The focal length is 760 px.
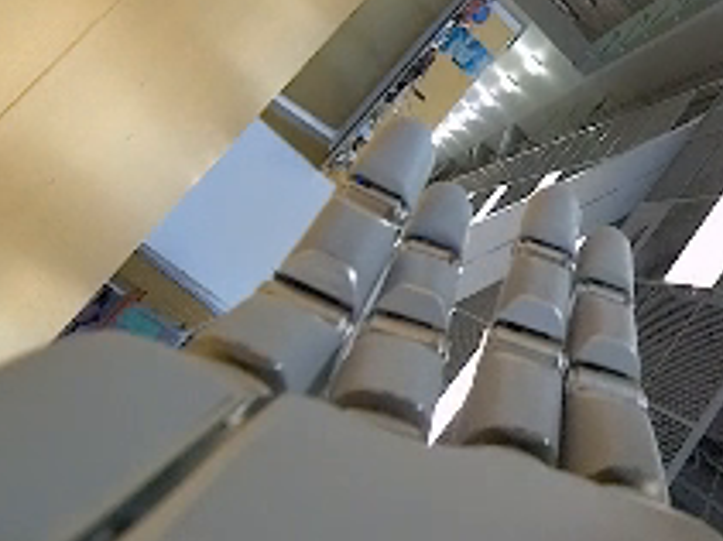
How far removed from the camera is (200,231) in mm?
4075

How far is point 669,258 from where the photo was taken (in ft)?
12.293

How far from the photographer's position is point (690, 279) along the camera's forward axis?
3.406 meters

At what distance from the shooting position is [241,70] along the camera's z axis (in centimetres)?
101.5

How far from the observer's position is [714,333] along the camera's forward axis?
2990mm

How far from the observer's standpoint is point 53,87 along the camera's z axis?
657mm

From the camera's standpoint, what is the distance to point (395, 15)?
12.550 ft

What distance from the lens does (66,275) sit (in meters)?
1.108

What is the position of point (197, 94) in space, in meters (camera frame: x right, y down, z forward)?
(-0.161, -0.179, 0.947)

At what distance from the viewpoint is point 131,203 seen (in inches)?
42.76

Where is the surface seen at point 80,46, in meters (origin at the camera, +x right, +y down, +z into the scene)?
(-0.181, -0.146, 0.637)

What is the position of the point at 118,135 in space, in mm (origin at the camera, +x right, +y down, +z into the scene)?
(-210, -119, 847)
